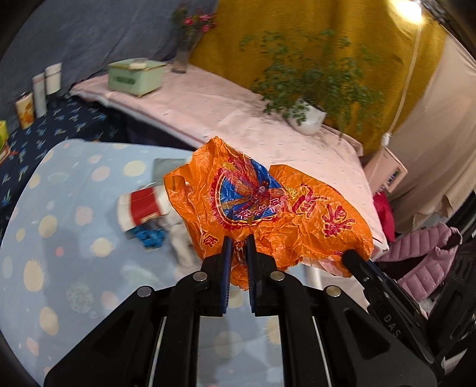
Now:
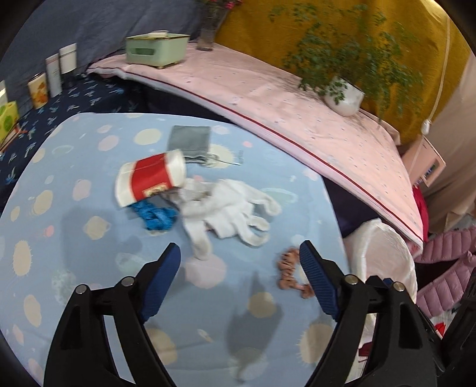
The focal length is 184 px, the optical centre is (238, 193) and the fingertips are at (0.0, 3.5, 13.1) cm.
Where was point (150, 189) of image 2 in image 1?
[146, 217]
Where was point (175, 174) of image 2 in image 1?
[164, 205]
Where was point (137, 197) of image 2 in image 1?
[137, 223]
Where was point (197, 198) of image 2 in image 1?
[180, 222]
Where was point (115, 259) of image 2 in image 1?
[120, 271]
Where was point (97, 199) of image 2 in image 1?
[99, 224]
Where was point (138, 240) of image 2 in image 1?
[138, 256]
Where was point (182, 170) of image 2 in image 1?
[169, 202]
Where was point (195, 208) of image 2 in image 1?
[179, 230]
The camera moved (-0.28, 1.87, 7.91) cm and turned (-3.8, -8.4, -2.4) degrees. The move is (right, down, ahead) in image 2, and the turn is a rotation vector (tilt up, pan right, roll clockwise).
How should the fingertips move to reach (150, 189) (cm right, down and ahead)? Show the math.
Match in image 1: (146, 217)
Lens distortion: too large to triangulate
Depth by eye ≈ 18.8 cm
Right of the camera ≈ -9.8 cm
Down from the camera ≈ -0.5 cm
From the fingertips = (right, down, depth) - fingertips = (-9.8, -0.5, 18.8) - (0.0, 3.5, 13.1) = (-9.8, -4.0, 5.7) cm
Between the fingers? no
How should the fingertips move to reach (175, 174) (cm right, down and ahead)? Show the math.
Match in image 1: (164, 205)
Lens distortion: too large to triangulate
Depth by eye ≈ 19.9 cm
Right of the camera ≈ -7.2 cm
Down from the camera ≈ -2.2 cm
From the fingertips = (right, down, depth) - fingertips = (-7.2, -2.2, 19.9) - (0.0, 3.5, 13.1) = (-7.2, -5.7, 6.8) cm
Between the fingers? no
